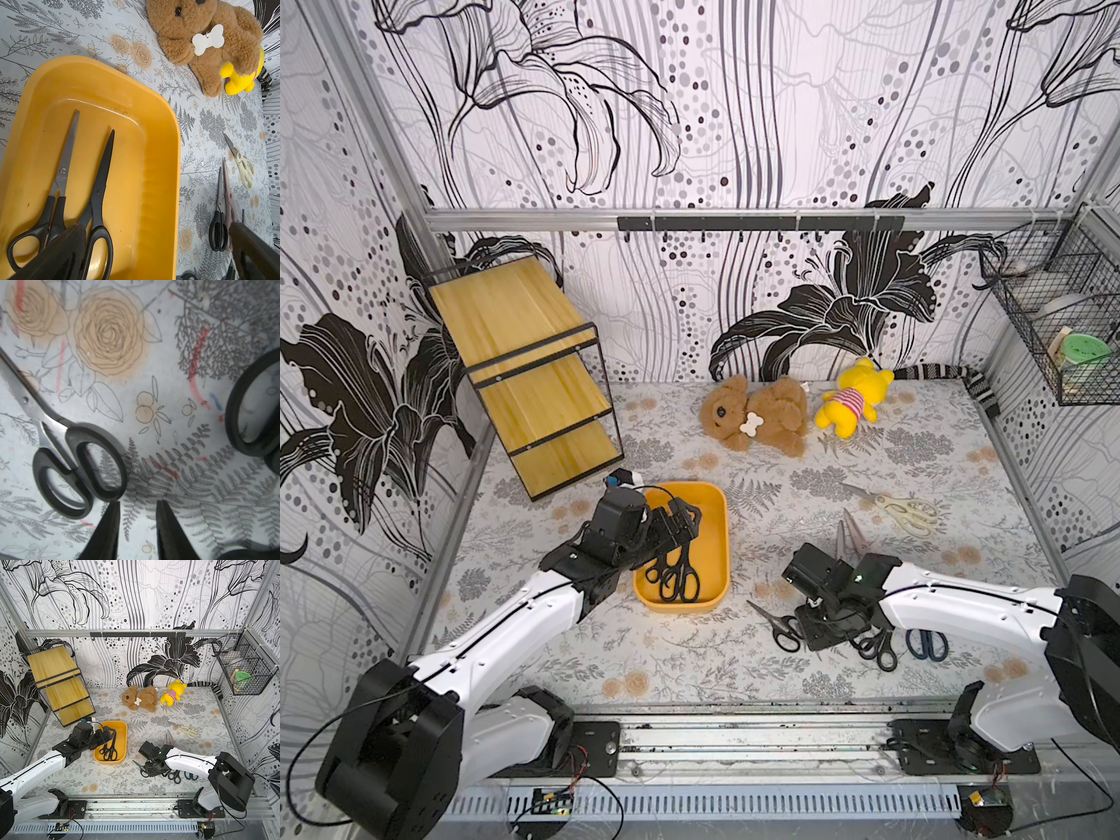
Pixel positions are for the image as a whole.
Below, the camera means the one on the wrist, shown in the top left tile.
How much reach is still needed along the approach axis to get level with the orange-yellow storage box located at (155, 150)? (in inches) Answer in a sentence.
The forward distance from the fingertips along the tool axis to the orange-yellow storage box located at (155, 150) is 5.5 in.
Check whether the end effector's approach axis comes within 0.48 in of the orange-yellow storage box located at (155, 150).
No
